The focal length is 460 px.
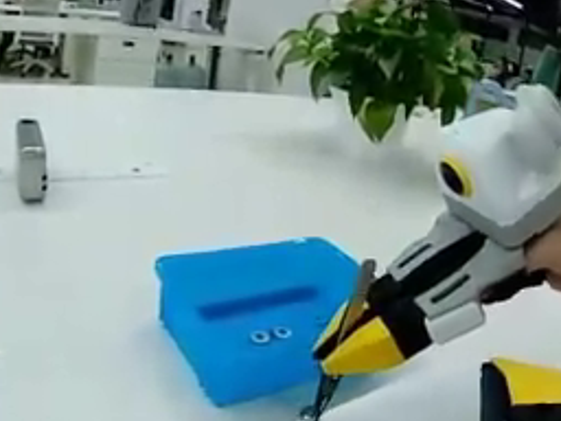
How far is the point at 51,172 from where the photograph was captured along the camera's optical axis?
55.3cm

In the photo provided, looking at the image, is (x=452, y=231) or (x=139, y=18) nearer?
(x=452, y=231)

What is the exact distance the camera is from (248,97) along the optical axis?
1.22m

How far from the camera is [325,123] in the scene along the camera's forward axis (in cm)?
110.3

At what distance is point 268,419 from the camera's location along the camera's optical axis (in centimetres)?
28.6

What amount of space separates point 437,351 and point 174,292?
0.763 ft

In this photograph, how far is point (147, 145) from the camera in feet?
2.39

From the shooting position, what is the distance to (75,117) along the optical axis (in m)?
0.79

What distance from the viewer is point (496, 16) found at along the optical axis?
4486 millimetres

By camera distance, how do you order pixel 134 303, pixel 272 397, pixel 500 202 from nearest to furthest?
pixel 500 202, pixel 272 397, pixel 134 303

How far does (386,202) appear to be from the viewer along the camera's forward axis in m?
0.70

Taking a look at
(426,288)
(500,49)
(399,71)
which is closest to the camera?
(426,288)

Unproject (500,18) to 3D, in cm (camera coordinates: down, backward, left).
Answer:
(-205.3, -447.3, -254.5)

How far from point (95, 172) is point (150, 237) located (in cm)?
18.2

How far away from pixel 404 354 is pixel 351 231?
1.109 ft

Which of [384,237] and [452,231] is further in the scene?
[384,237]

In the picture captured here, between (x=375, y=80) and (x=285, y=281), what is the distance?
475mm

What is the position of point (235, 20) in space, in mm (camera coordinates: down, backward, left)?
(-1486, -3409, 344)

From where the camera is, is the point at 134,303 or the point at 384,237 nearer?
the point at 134,303

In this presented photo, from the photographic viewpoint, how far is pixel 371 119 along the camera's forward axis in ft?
2.54

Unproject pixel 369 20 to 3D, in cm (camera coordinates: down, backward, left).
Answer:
(-32.9, -75.8, -16.2)

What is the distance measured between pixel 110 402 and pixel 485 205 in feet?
0.83

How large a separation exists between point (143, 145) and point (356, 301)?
55.3cm
